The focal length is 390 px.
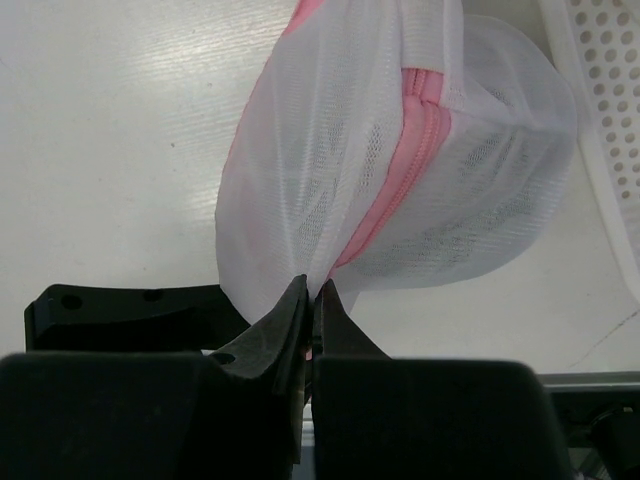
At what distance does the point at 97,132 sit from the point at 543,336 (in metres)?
0.45

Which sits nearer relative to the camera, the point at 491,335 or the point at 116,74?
the point at 116,74

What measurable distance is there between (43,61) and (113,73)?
0.204ft

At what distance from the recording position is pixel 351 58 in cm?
16.4

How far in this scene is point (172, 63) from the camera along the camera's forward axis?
1.002 ft

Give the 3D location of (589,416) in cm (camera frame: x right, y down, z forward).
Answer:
(25.7, 17.5, 38.2)

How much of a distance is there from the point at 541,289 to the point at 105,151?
406 mm

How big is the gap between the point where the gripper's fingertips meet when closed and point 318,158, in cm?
5.3

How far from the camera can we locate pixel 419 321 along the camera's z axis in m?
0.38

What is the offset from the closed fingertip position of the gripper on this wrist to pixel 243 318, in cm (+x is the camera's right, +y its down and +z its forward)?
(-3.9, 2.4, 5.8)

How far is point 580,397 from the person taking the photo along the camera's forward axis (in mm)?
383

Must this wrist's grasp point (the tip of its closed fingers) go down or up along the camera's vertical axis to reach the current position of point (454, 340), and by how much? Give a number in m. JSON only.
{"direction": "down", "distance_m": 0.082}

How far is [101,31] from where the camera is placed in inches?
11.92

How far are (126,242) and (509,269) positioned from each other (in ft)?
1.19

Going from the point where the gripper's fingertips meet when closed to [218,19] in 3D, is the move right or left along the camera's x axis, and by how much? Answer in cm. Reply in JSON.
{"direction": "left", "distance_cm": 7.5}

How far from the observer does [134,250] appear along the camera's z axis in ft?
1.30

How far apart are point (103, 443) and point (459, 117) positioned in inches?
6.71

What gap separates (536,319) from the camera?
35.7 cm

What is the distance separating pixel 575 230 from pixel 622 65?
0.401 ft

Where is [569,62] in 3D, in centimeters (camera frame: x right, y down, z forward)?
(15.8, -11.5, 25.5)

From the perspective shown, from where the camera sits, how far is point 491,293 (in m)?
0.35

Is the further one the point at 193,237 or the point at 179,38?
the point at 193,237

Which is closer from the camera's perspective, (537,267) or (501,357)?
(537,267)

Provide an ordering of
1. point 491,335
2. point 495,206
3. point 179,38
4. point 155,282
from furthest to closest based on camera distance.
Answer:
1. point 155,282
2. point 491,335
3. point 179,38
4. point 495,206

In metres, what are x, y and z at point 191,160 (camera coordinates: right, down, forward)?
(-0.119, -0.067, 0.340)

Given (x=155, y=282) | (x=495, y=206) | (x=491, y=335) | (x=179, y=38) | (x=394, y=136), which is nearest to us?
(x=394, y=136)

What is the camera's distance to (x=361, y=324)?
39.2 cm
